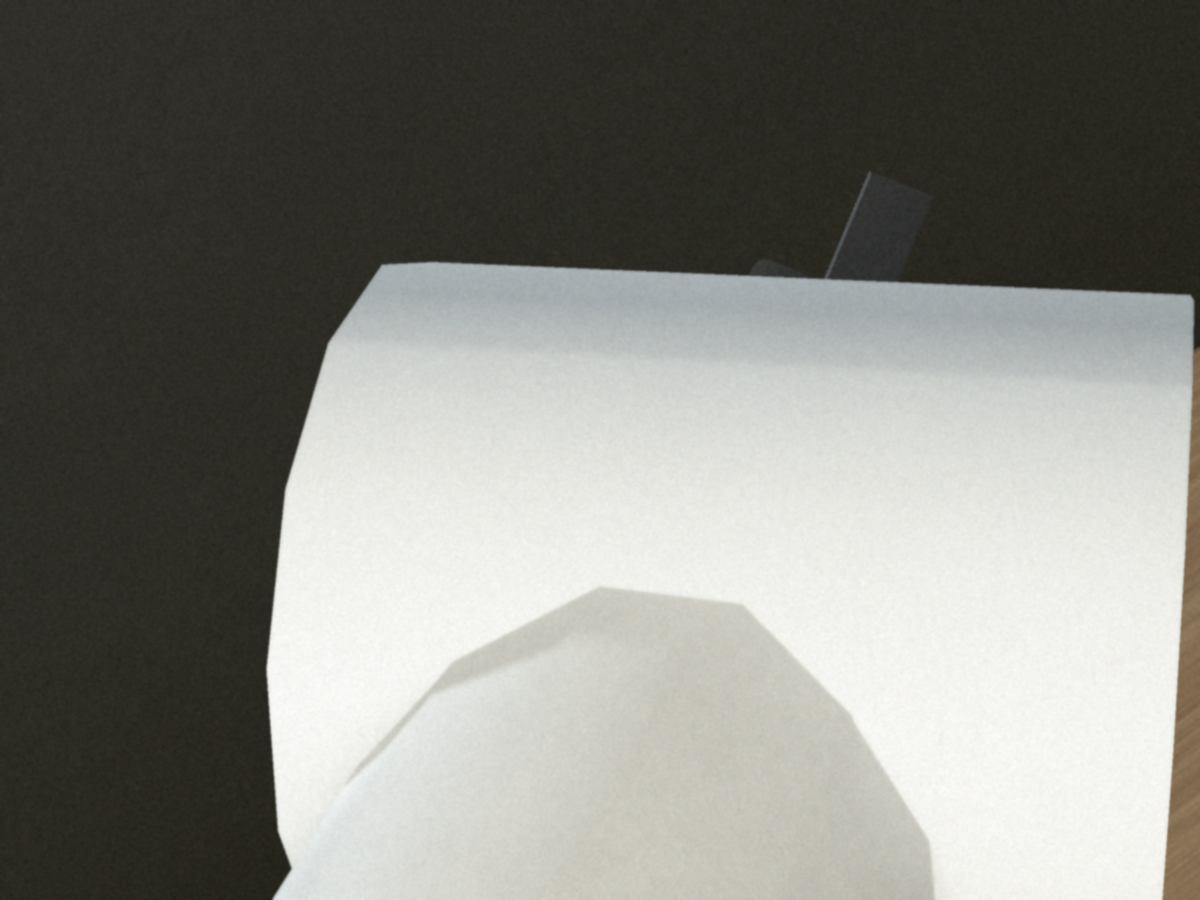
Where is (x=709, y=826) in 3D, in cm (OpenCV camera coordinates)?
(0.9, 3.0, 17.7)

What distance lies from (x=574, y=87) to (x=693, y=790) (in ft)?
2.485

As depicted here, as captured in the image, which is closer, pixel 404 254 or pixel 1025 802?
pixel 1025 802

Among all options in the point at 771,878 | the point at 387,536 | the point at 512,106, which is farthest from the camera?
the point at 512,106

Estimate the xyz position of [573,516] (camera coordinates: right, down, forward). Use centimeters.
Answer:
(-0.2, 0.6, 19.7)

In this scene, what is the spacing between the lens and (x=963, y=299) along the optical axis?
0.210 metres

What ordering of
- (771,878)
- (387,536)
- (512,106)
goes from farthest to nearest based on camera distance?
(512,106) → (387,536) → (771,878)

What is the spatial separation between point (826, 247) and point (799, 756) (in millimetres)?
927

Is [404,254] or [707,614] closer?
[707,614]

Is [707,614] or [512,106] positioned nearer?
[707,614]

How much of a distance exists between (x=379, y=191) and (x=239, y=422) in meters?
0.120

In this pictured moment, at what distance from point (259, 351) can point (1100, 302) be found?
2.397 ft

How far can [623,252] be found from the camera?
100.8 centimetres

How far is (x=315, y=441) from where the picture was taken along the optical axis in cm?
20.5

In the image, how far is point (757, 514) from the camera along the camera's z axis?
0.634 feet

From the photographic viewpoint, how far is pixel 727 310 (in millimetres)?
211

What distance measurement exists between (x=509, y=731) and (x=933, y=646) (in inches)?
1.44

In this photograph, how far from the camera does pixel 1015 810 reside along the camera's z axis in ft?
0.616

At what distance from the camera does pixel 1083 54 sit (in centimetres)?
111.3

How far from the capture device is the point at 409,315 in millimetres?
215

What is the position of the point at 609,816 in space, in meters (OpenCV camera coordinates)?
(0.001, 0.029, 0.176)

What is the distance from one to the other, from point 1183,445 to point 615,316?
5.4 centimetres

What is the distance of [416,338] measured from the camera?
8.30 inches
